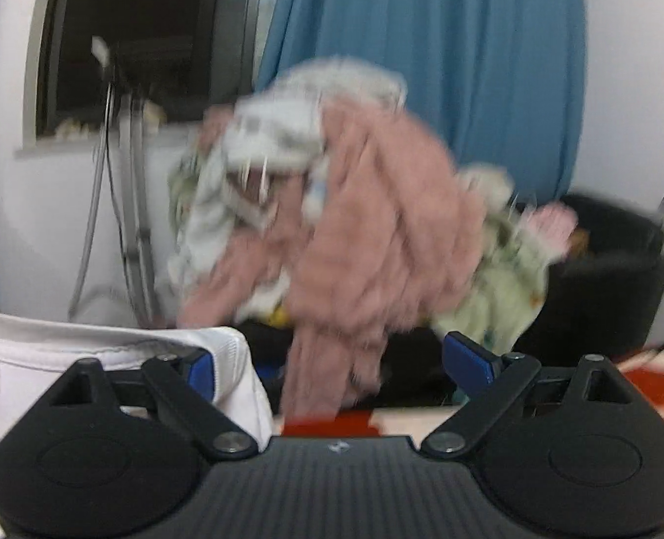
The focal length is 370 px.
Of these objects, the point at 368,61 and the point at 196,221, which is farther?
the point at 368,61

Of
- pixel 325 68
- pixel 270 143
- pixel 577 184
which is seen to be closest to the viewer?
pixel 270 143

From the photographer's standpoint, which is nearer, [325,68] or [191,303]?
[191,303]

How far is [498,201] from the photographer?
3.770ft

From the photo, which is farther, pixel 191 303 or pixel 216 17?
pixel 216 17

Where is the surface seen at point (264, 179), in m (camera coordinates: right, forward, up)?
(-0.150, 0.782, 0.198)

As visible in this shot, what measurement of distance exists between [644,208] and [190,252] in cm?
162.5

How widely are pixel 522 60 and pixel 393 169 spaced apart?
40.98 inches

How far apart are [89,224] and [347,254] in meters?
0.800

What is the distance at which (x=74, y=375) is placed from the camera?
0.239ft

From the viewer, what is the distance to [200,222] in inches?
33.63

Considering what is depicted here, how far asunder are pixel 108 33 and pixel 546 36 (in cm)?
188.0

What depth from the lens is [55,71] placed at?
101.1cm

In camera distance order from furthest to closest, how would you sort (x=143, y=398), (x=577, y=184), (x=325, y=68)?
(x=577, y=184) → (x=325, y=68) → (x=143, y=398)

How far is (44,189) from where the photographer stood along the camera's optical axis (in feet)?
3.577

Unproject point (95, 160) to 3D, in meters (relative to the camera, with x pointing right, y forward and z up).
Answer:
(-0.884, 1.106, 0.392)

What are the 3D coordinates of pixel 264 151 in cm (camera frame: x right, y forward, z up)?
(-15.2, 78.2, 26.4)

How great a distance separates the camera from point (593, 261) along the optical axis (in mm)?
802

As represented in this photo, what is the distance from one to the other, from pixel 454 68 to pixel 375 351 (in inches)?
43.25

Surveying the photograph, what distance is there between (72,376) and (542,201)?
5.936 ft

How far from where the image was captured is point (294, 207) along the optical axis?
0.832 metres

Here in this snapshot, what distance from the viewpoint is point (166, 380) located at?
0.259 feet

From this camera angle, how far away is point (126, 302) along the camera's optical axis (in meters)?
1.223
